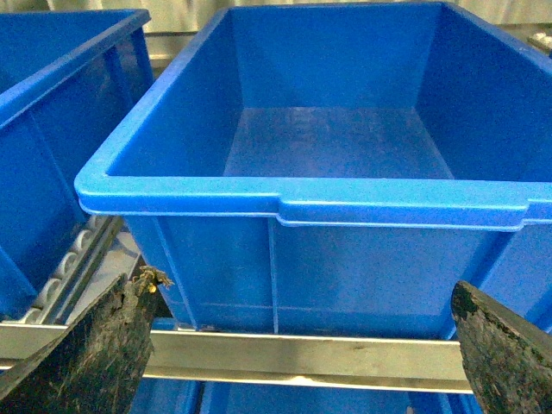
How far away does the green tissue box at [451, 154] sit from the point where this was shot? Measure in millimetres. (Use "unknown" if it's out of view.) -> unknown
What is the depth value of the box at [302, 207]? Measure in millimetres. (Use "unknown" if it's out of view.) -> The box at [302, 207] appears at a camera distance of 166 millimeters.
